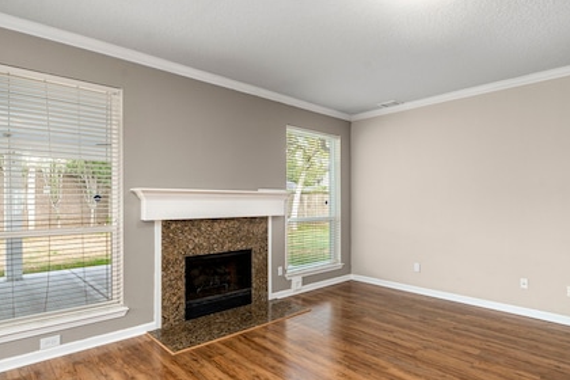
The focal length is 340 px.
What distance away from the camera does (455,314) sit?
3873 millimetres

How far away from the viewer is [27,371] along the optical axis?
2.71 meters

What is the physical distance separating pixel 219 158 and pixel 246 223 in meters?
0.88

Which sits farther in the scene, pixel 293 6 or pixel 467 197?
pixel 467 197

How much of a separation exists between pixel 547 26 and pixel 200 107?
3.34 metres

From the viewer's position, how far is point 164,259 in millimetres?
3565

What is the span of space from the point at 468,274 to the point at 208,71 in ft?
13.3

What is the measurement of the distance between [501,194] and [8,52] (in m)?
5.09

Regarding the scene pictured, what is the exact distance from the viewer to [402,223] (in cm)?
497

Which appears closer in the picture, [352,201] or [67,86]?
[67,86]

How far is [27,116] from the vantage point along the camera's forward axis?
115 inches

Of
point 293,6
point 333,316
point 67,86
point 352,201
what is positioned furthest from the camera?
point 352,201

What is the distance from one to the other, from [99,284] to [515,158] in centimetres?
469

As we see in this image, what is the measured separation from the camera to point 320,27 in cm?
282

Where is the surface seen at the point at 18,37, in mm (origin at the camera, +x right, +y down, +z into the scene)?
(-2127, -1221, 2851)

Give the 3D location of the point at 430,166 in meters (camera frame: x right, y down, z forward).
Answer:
(2.06, -0.33, 4.65)

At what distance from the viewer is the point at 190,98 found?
3.81m

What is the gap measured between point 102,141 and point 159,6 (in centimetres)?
138

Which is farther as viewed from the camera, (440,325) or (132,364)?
(440,325)

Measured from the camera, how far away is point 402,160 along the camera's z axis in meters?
4.97

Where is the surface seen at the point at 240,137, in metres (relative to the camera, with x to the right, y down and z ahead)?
(-0.53, -0.65, 4.25)

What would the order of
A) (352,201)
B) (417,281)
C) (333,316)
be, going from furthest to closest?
1. (352,201)
2. (417,281)
3. (333,316)

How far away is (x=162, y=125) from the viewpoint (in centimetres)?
359
